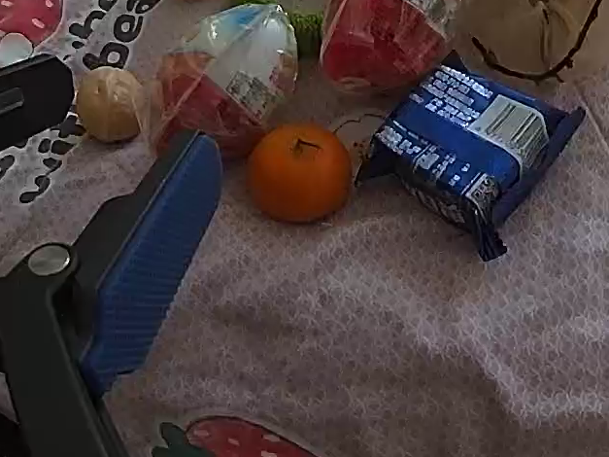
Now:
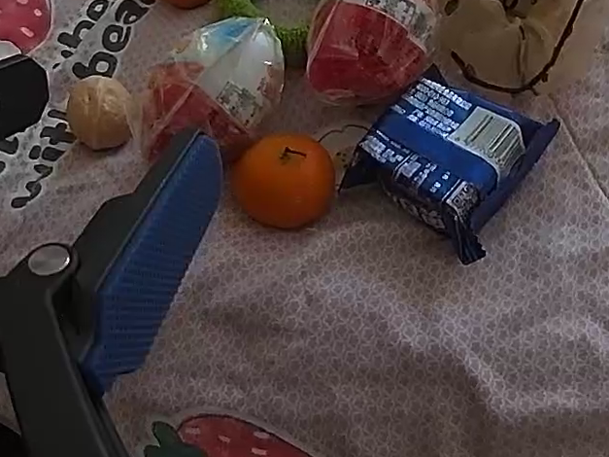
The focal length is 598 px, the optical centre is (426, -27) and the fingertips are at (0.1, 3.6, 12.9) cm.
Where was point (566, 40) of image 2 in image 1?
[591, 25]
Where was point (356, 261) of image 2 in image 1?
[373, 257]
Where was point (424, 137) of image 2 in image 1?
[443, 127]
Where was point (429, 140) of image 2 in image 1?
[448, 130]
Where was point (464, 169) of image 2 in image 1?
[485, 161]
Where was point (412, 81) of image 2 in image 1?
[430, 68]
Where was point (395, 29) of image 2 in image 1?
[413, 15]
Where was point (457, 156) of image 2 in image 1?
[477, 147]
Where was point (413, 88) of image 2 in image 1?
[431, 76]
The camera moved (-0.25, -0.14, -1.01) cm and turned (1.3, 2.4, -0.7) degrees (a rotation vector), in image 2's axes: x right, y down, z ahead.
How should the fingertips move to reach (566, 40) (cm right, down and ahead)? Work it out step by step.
Same point in image 1: (591, 25)
Lens distortion: small
With the camera's turn undone = (591, 25) rotated by (-1.3, -2.4, 0.7) degrees = (564, 40)
Shift in x = 564 - 566 = -2 px, too small to triangulate
Depth by eye: about 25.6 cm
Right of the camera = (x - centre x) * depth / focal length = (566 - 426) * 25.6 / 598 = 6.0 cm
Down from the camera = (y - centre y) * depth / focal length = (40 - (-27)) * 25.6 / 598 = 2.9 cm
From the fingertips = (right, down, depth) - fingertips = (6.0, 2.9, 25.6) - (0.1, 3.6, 12.9) = (5.9, -0.7, 12.7) cm
If I closed now, would that point be between the fingertips? no
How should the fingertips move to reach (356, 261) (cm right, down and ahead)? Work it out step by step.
Same point in image 1: (373, 257)
Lens distortion: too large to triangulate
Depth by eye: about 19.5 cm
Right of the camera: about -2.5 cm
Down from the camera: about 10.3 cm
From the fingertips = (right, down, depth) - fingertips = (-2.5, 10.3, 19.5) - (0.1, 3.6, 12.9) = (-2.6, 6.7, 6.6) cm
If I closed now, would that point be between the fingertips? no
